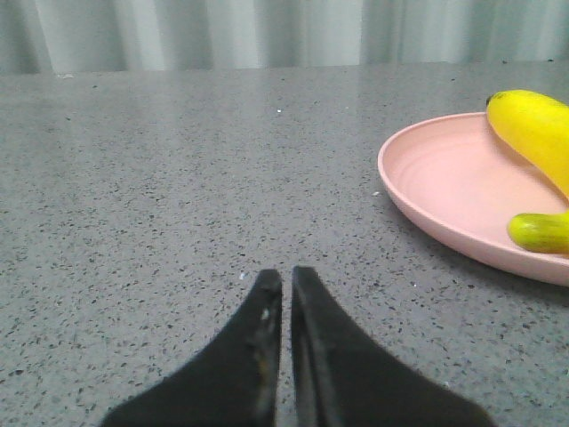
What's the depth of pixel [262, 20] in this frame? about 634 millimetres
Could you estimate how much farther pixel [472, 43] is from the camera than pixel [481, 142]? about 298 millimetres
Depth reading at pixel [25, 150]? about 389 millimetres
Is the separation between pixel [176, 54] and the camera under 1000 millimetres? yes
